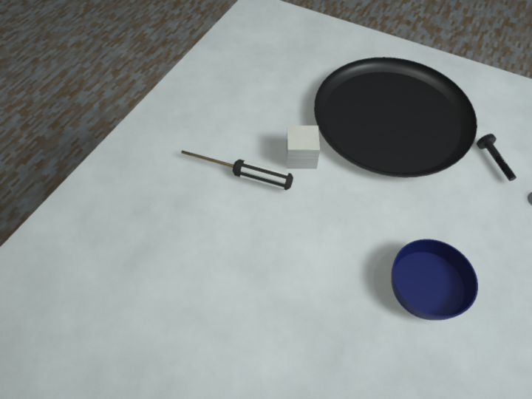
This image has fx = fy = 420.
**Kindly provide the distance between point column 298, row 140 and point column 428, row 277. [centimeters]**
About 18.0 cm

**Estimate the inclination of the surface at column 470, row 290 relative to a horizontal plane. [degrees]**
About 81°

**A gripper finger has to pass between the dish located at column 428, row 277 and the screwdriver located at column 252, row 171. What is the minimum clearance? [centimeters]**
About 12.3 cm

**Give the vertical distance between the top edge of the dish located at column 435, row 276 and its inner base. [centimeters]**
About 1.8 cm

